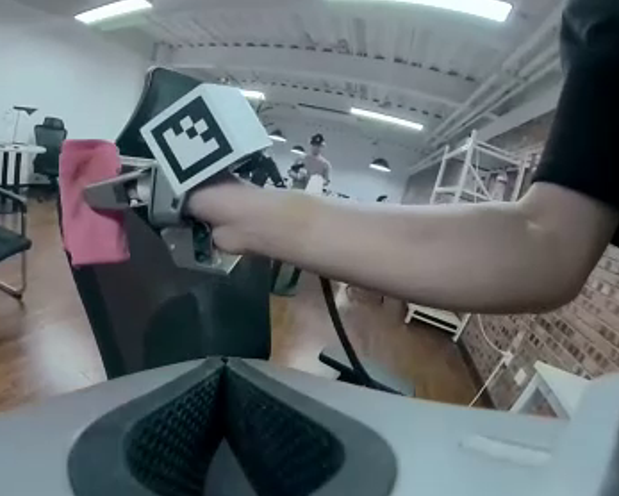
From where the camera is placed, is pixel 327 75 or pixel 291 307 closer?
pixel 291 307

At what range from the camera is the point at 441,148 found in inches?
176.20

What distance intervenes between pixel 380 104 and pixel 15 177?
211.27 inches

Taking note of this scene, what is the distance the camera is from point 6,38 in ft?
4.078

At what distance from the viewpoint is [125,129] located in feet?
1.017

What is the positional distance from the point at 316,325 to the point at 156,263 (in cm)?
185.9

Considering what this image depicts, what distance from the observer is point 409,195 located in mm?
4865

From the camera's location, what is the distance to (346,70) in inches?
133.62

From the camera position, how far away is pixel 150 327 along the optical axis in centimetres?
37.9

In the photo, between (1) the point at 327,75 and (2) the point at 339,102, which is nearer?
(1) the point at 327,75

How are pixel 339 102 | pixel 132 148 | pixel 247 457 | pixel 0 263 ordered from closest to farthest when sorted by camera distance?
1. pixel 247 457
2. pixel 132 148
3. pixel 0 263
4. pixel 339 102

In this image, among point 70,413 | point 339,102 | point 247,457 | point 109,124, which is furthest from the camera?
point 339,102

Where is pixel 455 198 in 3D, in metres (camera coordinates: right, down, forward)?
(1.386, -0.436, 2.543)

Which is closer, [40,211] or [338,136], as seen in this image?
[40,211]

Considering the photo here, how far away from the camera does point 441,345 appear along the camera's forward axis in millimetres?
2519

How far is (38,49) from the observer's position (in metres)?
1.681

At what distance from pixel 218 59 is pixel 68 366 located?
4.593 meters

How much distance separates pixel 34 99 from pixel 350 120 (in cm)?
492.0

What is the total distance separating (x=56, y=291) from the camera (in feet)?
3.865

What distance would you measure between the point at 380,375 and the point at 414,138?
15.936 feet

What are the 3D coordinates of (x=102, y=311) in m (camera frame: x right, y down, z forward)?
(-0.289, 0.098, 0.306)

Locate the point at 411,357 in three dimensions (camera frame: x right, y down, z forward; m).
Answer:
(0.825, 0.847, 2.127)

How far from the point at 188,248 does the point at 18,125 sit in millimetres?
3944
